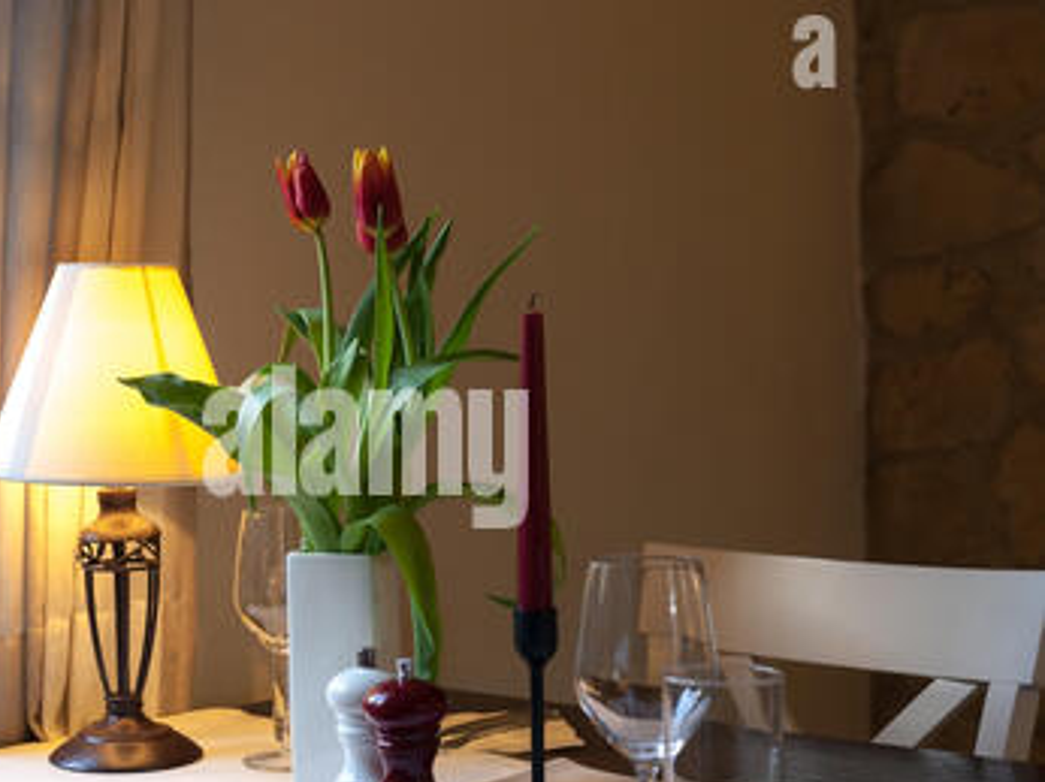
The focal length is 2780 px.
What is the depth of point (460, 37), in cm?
266.4
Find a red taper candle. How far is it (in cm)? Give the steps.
Pixel: (536, 478)
Endpoints: (533, 297), (536, 608)
Size in the image = √((536 - 533)² + (608 - 297)²) = 311 px
Real size ≈ 19.4 cm
Depth = focal length · real size / size in the image = 2780 · 19.4 / 311 = 173.4 cm
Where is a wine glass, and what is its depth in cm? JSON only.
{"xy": [632, 680], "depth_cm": 162.8}
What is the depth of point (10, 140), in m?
2.110
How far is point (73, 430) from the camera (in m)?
1.957
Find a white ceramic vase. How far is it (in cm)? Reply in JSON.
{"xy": [330, 647], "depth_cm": 183.2}
